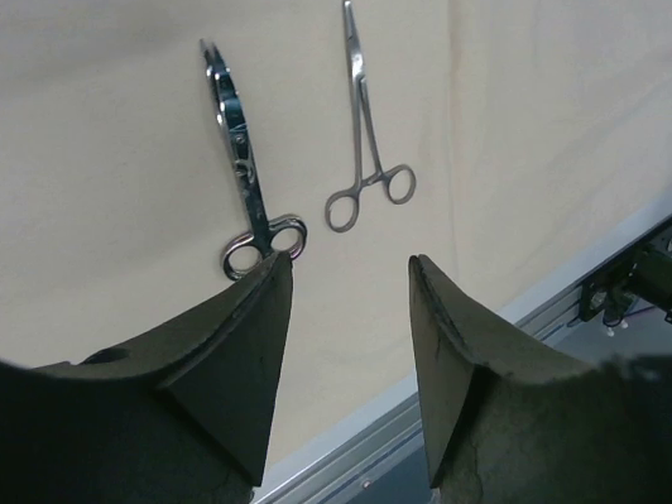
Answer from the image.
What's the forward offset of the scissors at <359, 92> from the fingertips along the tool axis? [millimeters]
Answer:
151 millimeters
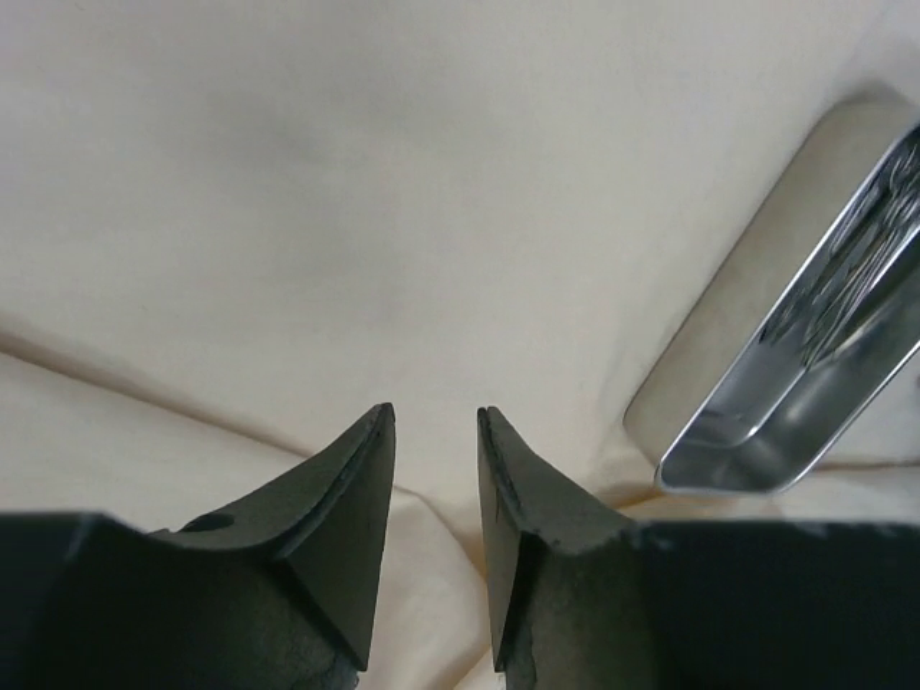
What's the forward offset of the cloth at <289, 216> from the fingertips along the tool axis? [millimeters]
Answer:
90 millimeters
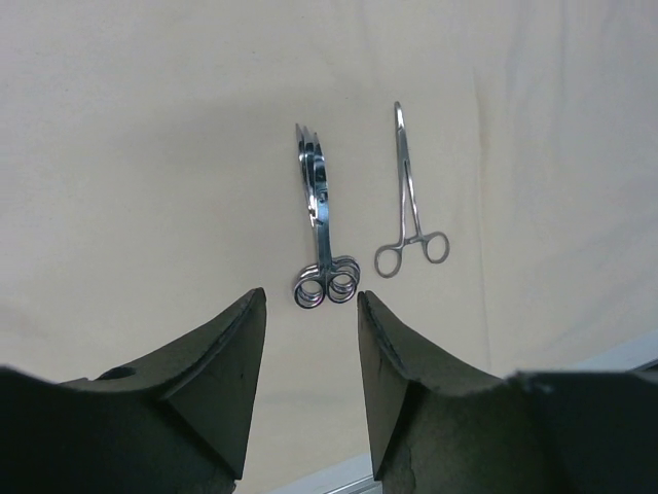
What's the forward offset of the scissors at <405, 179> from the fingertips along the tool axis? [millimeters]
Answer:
169 millimeters
